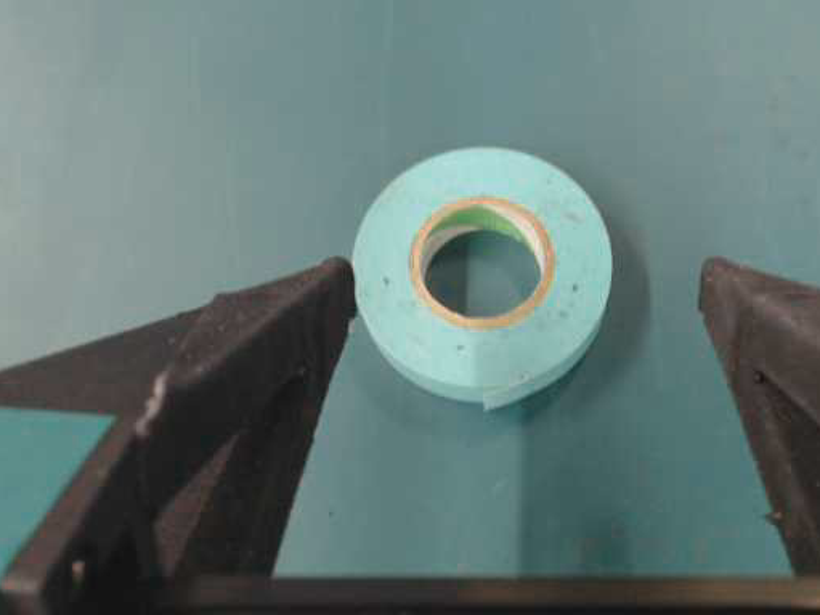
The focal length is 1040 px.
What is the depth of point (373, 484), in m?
0.21
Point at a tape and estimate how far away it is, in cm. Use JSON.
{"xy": [493, 358], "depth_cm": 20.5}
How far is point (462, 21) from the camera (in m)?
0.25
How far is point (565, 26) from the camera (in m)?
0.25
